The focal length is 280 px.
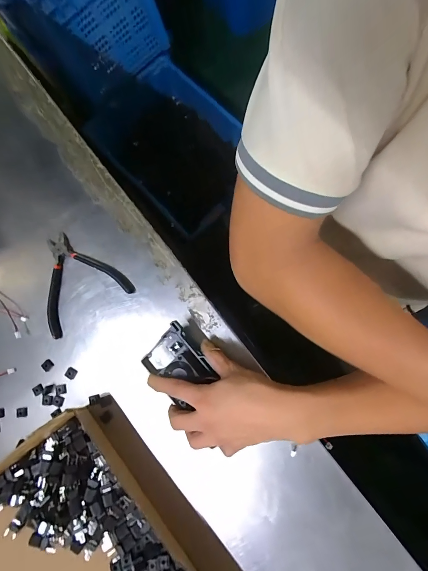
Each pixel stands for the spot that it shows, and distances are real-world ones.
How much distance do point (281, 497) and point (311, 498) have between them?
0.038 m

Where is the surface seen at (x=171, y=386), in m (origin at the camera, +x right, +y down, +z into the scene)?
(-0.048, 0.114, 0.321)

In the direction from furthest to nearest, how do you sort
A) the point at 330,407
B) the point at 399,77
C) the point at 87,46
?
the point at 87,46 → the point at 330,407 → the point at 399,77

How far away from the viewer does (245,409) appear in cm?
27.8

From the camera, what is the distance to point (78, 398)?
395mm

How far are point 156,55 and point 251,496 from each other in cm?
129.7

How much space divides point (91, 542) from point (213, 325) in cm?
29.4

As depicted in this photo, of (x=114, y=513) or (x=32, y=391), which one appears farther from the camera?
(x=32, y=391)

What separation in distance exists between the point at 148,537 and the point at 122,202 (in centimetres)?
43.7

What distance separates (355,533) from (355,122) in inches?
17.59

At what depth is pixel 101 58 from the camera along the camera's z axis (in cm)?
96.3

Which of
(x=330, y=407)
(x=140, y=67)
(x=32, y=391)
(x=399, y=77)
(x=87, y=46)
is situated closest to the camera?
(x=399, y=77)

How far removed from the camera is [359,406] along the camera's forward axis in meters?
0.260

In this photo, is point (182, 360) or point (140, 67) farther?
point (140, 67)

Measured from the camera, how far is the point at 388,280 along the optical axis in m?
0.360

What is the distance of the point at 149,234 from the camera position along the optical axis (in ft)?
1.330

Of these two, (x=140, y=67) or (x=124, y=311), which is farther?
(x=140, y=67)

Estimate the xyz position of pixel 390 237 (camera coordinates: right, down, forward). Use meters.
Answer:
(0.177, -0.048, 0.286)

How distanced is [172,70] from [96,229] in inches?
38.31

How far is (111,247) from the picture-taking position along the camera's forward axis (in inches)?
16.49

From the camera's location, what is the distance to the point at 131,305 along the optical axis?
401 millimetres

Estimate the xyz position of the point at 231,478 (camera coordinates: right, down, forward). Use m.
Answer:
(0.023, 0.249, 0.367)

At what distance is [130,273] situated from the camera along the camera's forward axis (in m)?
0.407
